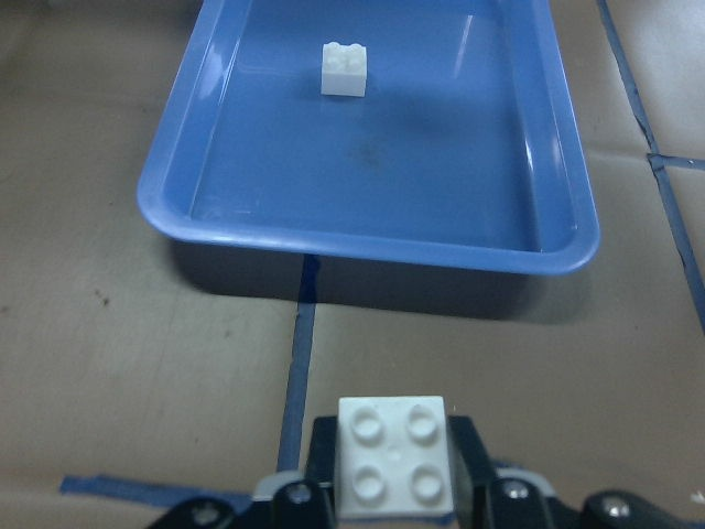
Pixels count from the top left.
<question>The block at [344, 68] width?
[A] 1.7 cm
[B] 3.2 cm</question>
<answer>B</answer>
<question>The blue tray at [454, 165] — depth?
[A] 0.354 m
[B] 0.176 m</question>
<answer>A</answer>
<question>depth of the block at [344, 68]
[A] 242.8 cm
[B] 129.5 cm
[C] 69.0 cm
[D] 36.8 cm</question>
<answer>D</answer>
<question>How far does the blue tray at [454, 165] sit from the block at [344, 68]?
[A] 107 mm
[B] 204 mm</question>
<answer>A</answer>
